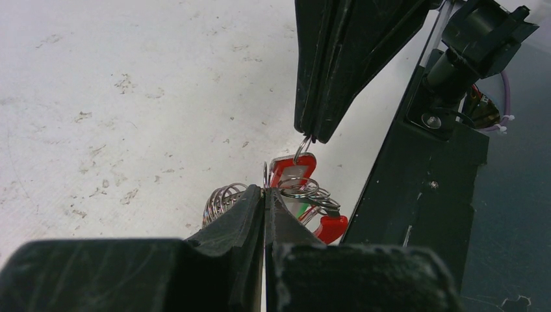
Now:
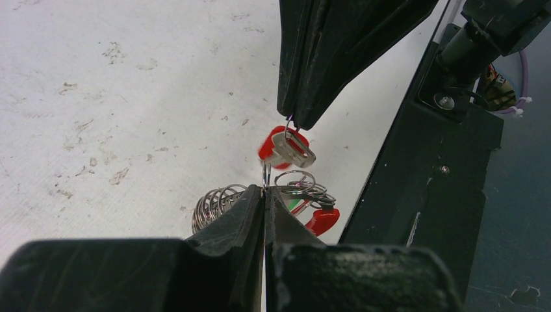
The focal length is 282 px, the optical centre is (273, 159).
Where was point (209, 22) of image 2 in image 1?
[211, 53]
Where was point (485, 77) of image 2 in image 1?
[470, 97]
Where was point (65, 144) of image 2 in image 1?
[80, 168]
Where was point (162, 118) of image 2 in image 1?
[169, 142]
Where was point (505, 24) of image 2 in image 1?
[480, 51]
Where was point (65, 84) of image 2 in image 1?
[81, 113]
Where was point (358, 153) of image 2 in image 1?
[352, 170]
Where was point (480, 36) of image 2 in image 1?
[459, 61]
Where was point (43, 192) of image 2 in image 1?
[59, 212]
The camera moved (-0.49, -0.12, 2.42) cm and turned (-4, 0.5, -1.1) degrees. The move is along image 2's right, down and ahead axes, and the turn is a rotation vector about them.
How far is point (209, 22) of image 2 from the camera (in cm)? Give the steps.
Same point in image 1: (211, 53)
Lens distortion: small
Corrected for the turn = (211, 53) rotated by (4, -0.5, 1.1) degrees = (209, 28)
Parallax in y = 28 - 22 = 6 px, too small to triangulate
Estimated depth ≈ 39.8 cm
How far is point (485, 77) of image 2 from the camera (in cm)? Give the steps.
Same point in image 1: (470, 97)
Lens distortion: small
Corrected for the turn = (470, 97) rotated by (4, -0.5, 1.1) degrees = (471, 80)
Parallax in x = 471 - 485 = -14 px
Pixels from centre = 471 - 273 = 198 px
Depth = (focal length * move right - pixels from centre * move ahead) / parallax = (282 * (-0.49) - 198 * 2.42) / (-14) = (-138.18 - 479.16) / (-14) = -617.34 / (-14) = 44.1 cm
